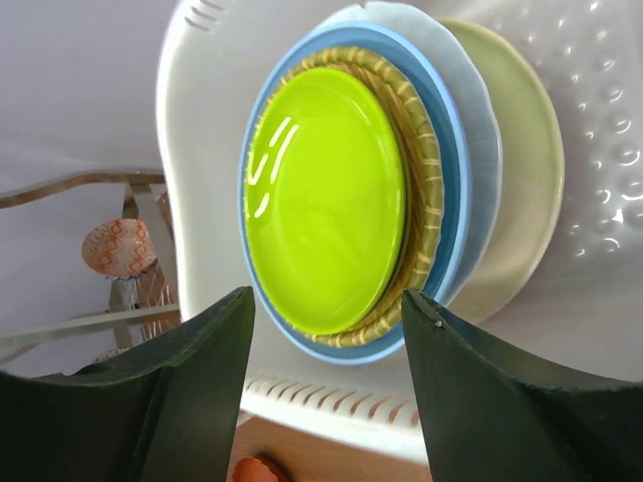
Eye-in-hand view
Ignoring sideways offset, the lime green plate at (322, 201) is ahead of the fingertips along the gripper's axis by 86 mm.
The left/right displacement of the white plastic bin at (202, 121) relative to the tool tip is 105 mm left.
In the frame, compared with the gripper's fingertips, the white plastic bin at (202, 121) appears higher.
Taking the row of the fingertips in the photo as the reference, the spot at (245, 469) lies below it.
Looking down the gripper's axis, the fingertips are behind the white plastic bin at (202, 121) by 210 mm.
